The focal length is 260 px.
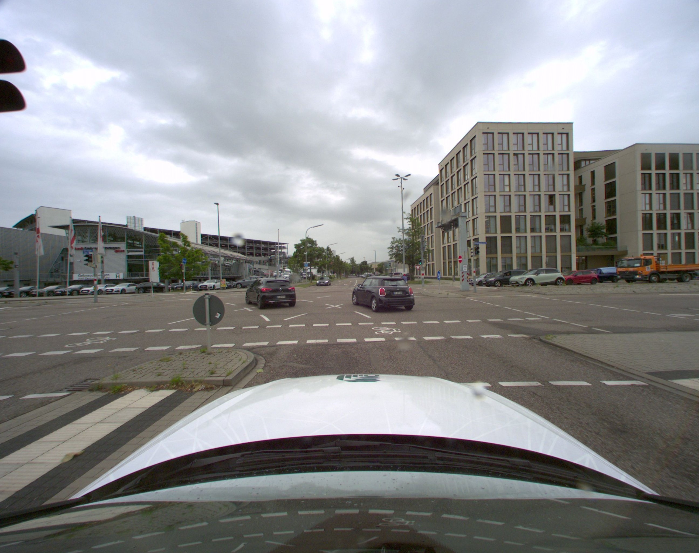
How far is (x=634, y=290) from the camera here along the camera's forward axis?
16005mm

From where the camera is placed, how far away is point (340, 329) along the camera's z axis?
23.6 ft

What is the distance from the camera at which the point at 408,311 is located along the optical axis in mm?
10471

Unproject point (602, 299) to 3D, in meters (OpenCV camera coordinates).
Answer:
(12.26, 1.18, 12.90)

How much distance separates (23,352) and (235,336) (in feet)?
14.1

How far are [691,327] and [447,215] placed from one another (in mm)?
18136

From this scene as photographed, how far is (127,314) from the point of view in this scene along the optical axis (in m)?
11.3

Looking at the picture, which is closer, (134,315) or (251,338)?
(251,338)

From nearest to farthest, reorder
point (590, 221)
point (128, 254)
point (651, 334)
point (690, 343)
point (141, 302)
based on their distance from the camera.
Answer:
point (690, 343) → point (651, 334) → point (141, 302) → point (128, 254) → point (590, 221)

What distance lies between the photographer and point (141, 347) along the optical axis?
5.90 meters

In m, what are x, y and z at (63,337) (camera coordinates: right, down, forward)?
(-7.88, 1.67, 7.09)

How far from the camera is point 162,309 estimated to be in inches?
496

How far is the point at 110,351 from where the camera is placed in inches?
222

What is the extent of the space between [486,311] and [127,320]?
1349cm

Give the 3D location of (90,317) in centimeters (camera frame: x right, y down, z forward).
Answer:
(-1076, 172, 1065)

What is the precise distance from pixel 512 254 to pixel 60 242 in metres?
90.7

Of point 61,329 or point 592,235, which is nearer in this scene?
point 61,329

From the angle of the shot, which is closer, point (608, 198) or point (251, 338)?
point (251, 338)

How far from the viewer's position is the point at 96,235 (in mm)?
29460

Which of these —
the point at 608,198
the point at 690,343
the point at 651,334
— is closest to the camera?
the point at 690,343

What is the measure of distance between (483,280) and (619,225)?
45163 mm

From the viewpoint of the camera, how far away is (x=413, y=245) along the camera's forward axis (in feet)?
151

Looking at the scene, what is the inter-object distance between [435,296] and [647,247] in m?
56.1
